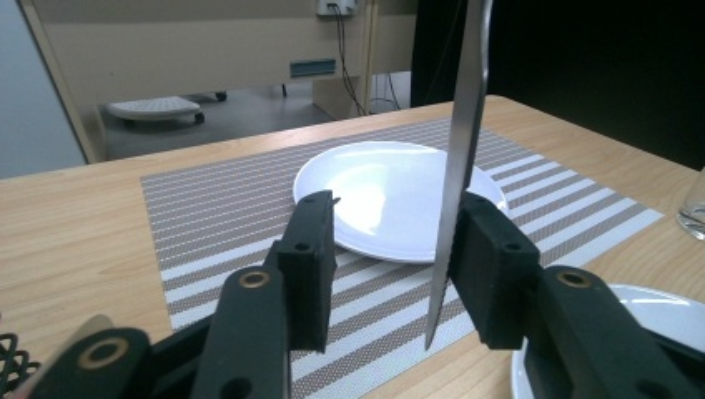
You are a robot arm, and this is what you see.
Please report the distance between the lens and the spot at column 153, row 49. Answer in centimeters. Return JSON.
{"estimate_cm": 121.8}

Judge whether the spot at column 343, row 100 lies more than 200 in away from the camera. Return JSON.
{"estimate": false}

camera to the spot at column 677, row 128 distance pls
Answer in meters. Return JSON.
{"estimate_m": 0.989}

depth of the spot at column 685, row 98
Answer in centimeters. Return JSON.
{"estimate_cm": 95.9}

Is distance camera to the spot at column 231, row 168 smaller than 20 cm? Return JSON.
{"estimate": false}

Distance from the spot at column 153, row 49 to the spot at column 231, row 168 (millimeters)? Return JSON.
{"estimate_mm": 1098}

